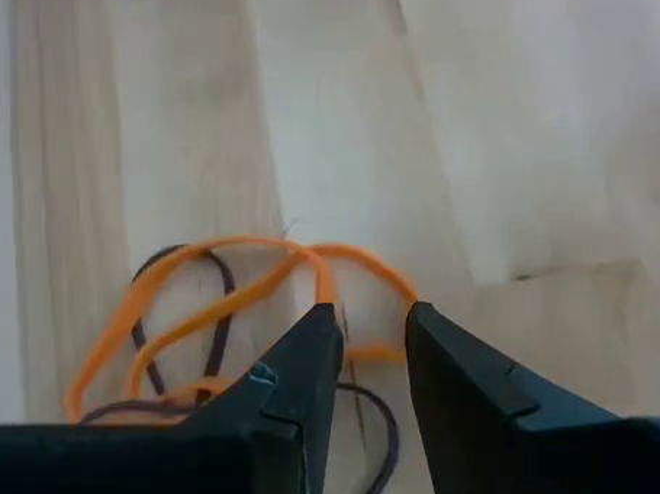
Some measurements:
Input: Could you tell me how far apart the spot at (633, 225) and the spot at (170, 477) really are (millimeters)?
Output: Around 131 millimeters
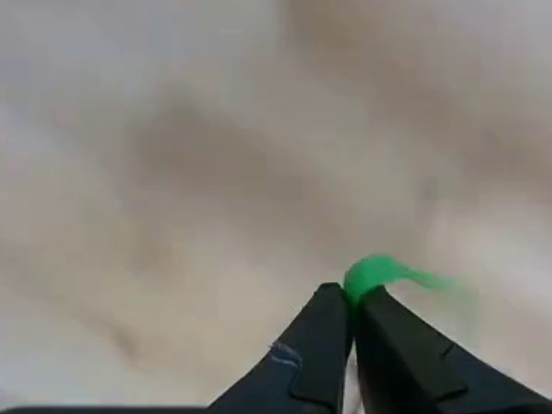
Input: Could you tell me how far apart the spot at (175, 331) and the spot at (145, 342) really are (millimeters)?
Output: Around 12 millimeters
